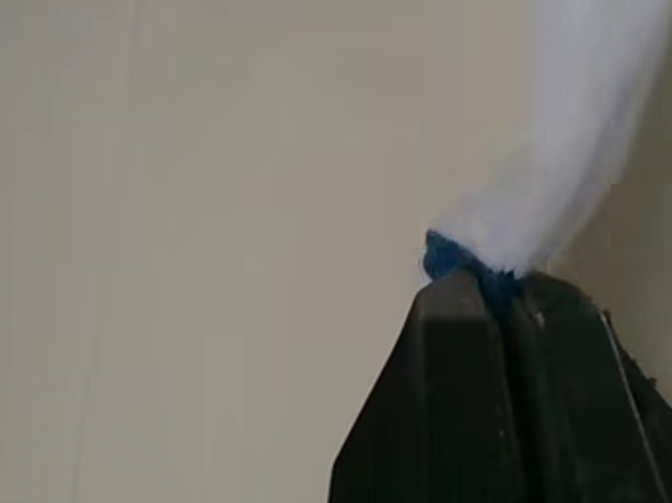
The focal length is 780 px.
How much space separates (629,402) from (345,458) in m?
0.025

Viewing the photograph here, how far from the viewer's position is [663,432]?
6.4cm

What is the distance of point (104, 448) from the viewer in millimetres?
269

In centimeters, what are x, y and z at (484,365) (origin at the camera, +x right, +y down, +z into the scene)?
(1.4, 1.0, 7.1)

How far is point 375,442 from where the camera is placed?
6.8 centimetres

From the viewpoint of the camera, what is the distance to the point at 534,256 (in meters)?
0.093

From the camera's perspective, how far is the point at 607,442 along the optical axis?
0.062m

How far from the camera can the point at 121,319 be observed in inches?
11.24

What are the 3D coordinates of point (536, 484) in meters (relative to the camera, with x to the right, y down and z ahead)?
(0.016, 0.019, 0.063)

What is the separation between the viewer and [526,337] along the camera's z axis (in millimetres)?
74

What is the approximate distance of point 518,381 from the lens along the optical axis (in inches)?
2.84

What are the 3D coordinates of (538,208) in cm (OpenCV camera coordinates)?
(2.5, -0.5, 9.5)

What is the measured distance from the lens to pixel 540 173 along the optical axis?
0.099 meters
